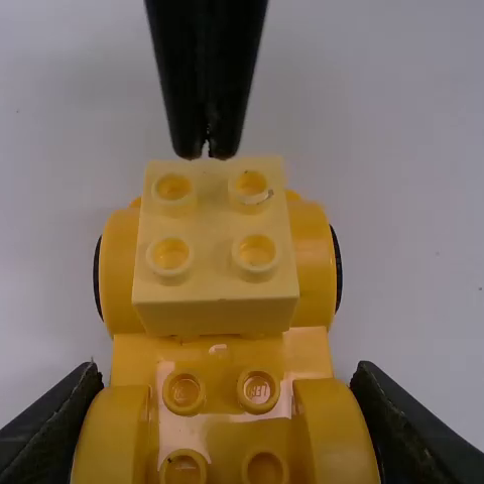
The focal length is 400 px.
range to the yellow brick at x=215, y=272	7.4 cm.
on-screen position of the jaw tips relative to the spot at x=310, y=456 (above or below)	Above.
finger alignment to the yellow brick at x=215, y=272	Left: 0.1 cm, then up: 3.6 cm.
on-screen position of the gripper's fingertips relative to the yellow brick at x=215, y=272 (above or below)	Below.
